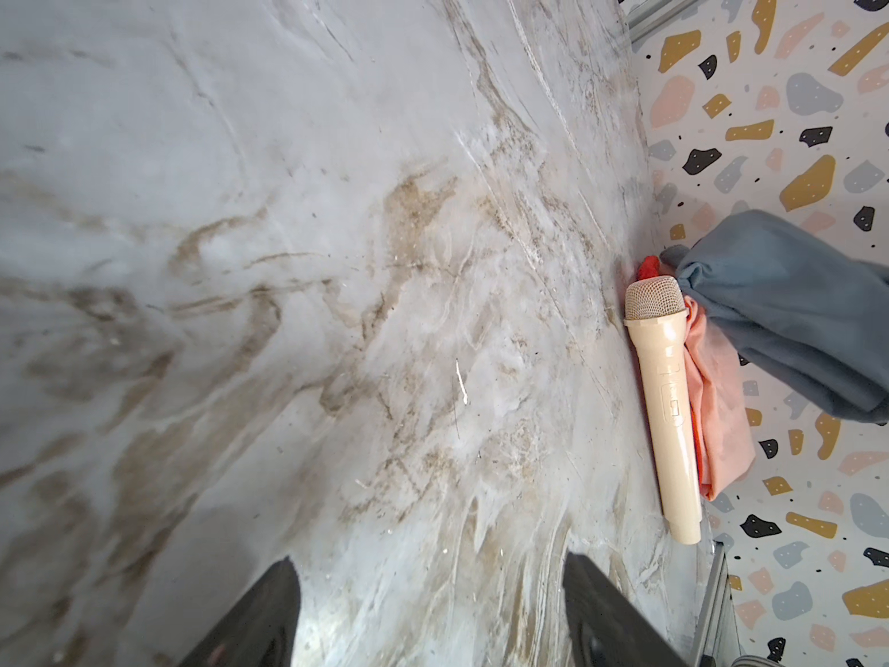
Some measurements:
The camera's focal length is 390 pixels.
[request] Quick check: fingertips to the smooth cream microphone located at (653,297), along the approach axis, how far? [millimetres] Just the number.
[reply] 248
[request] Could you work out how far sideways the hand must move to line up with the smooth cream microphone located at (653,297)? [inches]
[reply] right: 7.4
